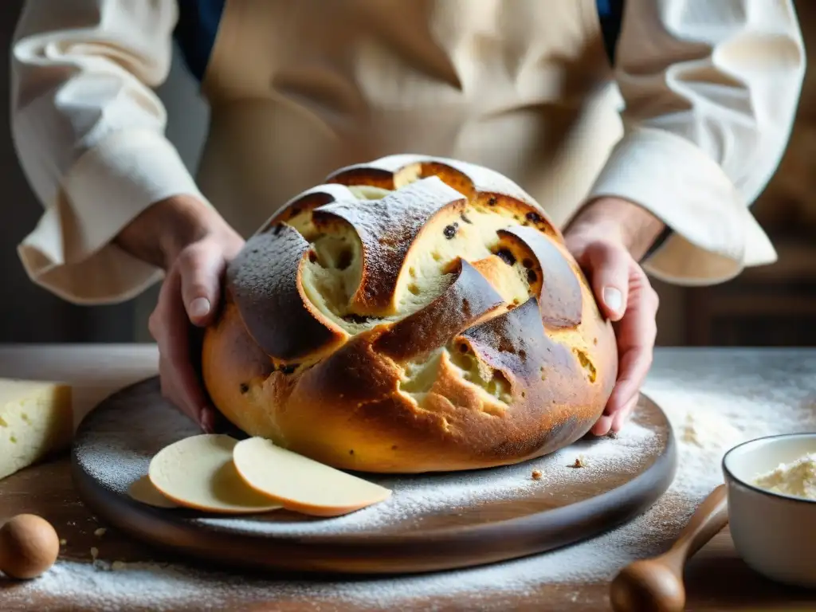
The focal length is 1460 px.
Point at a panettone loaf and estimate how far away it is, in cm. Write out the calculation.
Position in the image: (411, 325)
Edges: (218, 318), (610, 331)
Size in pixels = sqrt((610 - 218)**2 + (331 - 318)**2) = 392 px
Real size ~ 27.7 cm
Distance from the camera = focal length * real size / size in pixels = 1460 * 27.7 / 392 = 103.2 cm
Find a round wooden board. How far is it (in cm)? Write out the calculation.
Position in the image: (394, 521)
Edges: (80, 493), (651, 501)
Size in pixels = sqrt((651 - 80)**2 + (501 - 493)**2) = 571 px
Real size ~ 38.2 cm
Distance from the camera = focal length * real size / size in pixels = 1460 * 38.2 / 571 = 97.7 cm
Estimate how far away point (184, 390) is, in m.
1.127
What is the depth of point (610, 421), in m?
1.111
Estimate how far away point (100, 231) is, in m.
1.292
